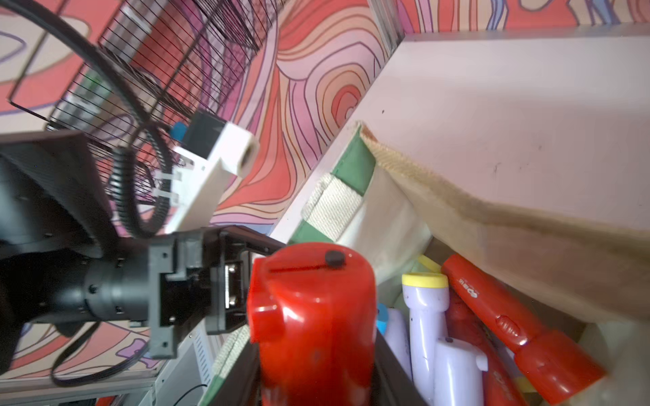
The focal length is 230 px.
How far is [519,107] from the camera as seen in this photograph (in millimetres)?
341

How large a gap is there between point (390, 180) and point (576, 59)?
1.221 ft

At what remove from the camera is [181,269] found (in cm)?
13.6

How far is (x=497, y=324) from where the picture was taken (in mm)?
204

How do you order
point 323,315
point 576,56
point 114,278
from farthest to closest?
point 576,56 → point 114,278 → point 323,315

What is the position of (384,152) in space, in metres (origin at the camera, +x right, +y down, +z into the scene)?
(0.047, -0.032, 0.154)

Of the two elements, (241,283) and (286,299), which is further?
(241,283)

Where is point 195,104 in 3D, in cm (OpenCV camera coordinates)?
(-20.7, -15.8, 39.3)

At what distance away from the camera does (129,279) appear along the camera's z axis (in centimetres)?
14.8

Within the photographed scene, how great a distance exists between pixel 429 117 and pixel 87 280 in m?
0.496

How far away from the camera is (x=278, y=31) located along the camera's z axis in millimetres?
432

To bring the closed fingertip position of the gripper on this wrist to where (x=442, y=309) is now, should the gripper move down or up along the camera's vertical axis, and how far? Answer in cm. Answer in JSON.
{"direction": "down", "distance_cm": 5.1}

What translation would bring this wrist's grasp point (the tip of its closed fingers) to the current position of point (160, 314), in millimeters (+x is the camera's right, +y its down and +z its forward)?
(-91, 10, 37)

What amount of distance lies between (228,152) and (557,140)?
407mm

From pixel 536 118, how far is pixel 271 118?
1.475 feet

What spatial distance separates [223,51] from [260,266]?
1.412ft

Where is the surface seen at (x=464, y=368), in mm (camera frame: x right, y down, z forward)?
(127, 131, 193)

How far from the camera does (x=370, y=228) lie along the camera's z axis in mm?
212

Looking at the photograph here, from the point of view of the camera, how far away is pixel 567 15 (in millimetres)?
335

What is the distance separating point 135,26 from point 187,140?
0.847 ft

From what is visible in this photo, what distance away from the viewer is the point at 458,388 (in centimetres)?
19.0

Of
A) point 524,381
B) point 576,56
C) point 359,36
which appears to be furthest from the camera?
point 359,36

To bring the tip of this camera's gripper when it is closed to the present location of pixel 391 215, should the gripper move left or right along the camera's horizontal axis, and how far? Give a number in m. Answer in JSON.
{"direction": "right", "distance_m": 0.075}

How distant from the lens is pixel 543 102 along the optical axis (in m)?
0.327

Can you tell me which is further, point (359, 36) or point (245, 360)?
point (359, 36)

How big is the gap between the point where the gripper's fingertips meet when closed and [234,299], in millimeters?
88

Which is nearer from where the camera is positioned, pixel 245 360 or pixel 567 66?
pixel 245 360
